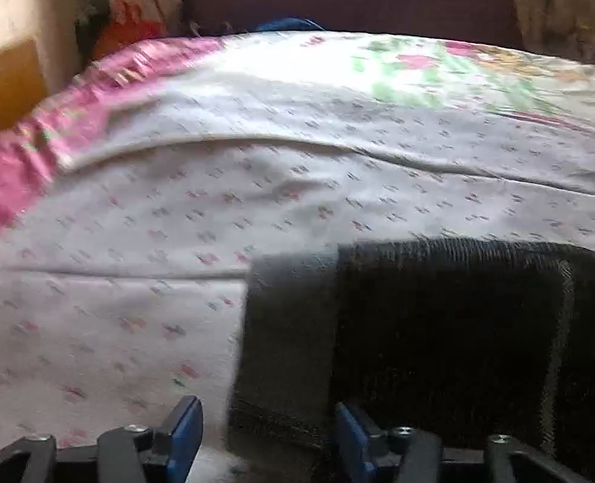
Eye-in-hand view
**the point at (x=324, y=133) or the point at (x=64, y=133) nearer to camera**
point at (x=324, y=133)

**In terms of distance to the camera, which is greater: the point at (x=135, y=135) or the point at (x=268, y=39)?**
point at (x=268, y=39)

**From the camera, how far is the point at (x=466, y=273)? (in cm) Roughly is fine. Just the number.**
17

**How far off is the point at (x=101, y=56) from whoever took this picture? (in cm) Roughly is fine. Just the number.**
199

**the depth at the point at (x=67, y=332)? (in cm) Roughly is fine. Just the number.**
25

**I want to know how far the point at (x=268, y=39) is from the point at (x=324, y=133). (in cm) Roughly is fine. Just the number.**
69

